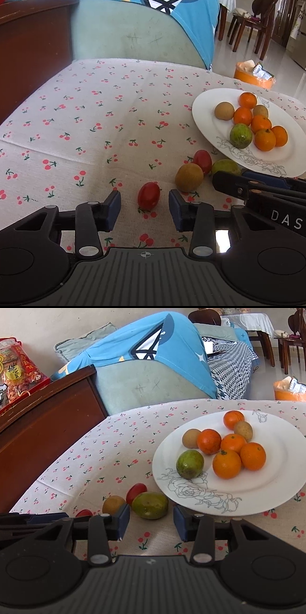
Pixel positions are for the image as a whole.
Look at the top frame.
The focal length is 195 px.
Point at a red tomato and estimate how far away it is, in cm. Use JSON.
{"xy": [149, 196], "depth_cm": 16.3}
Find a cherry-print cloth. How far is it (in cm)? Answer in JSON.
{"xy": [83, 129], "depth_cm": 23.5}
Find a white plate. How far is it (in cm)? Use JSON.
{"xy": [209, 108], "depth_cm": 28.0}
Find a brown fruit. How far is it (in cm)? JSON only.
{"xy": [189, 177], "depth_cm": 17.6}
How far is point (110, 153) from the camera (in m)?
0.211
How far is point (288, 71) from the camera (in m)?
1.781
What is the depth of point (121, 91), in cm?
31.1
